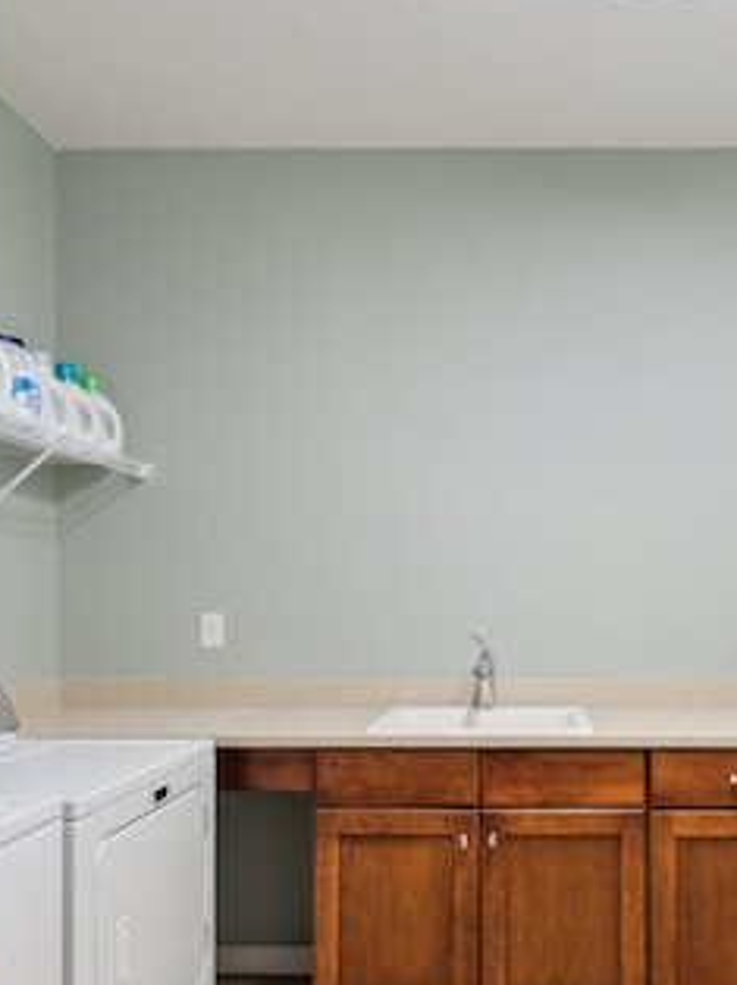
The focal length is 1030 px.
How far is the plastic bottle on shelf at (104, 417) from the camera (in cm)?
294.5
